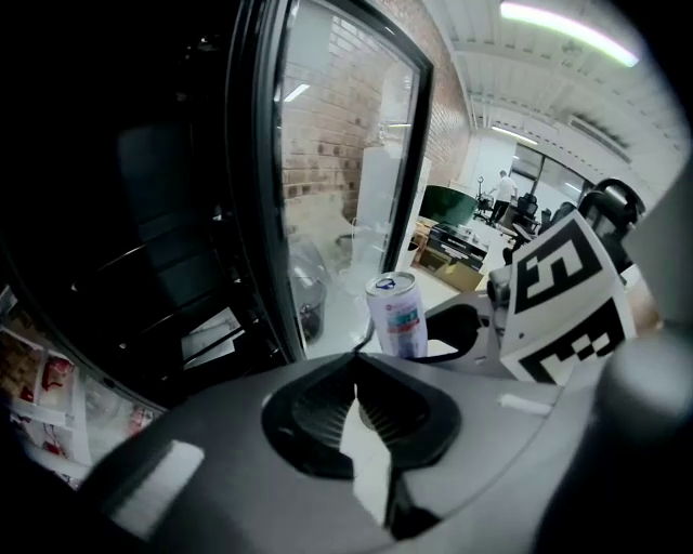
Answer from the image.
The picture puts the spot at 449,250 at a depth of 114.6 cm.
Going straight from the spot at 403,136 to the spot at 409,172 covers 8.6 cm.
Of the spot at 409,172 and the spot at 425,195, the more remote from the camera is the spot at 425,195.
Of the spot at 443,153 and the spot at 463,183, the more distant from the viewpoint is the spot at 463,183.
